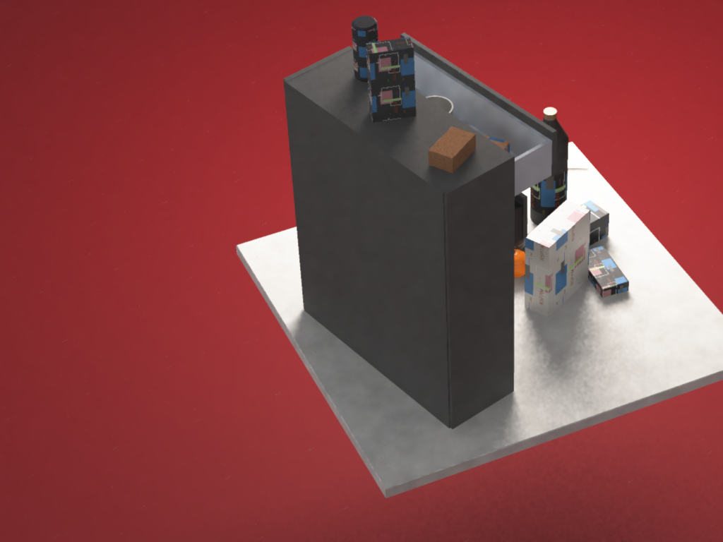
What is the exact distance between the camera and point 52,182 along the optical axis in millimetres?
6221

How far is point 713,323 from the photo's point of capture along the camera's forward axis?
453.0 centimetres

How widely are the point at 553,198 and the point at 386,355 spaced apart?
25.20 inches

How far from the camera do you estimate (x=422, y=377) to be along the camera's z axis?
169.70 inches

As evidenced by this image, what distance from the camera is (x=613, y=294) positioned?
4616 millimetres

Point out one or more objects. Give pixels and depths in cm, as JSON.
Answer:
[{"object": "box", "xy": [452, 149], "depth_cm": 394.2}]

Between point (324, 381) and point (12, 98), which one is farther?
point (12, 98)

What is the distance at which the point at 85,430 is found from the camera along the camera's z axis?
5.394 metres

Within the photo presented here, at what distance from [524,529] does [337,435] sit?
0.587 metres

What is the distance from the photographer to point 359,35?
411.6 cm

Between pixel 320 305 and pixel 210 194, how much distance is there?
166.3 cm

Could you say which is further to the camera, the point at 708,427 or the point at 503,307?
the point at 708,427

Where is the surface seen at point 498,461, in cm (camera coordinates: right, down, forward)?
(35.6, 49.5, 523.3)

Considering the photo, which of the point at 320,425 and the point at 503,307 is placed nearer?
the point at 503,307

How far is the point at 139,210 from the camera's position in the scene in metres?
6.095

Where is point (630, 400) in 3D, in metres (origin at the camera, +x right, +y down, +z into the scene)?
(0.581, 0.280, 4.357)

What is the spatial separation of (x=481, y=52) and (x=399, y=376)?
246.1 centimetres

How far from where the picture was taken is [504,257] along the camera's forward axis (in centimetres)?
412.5
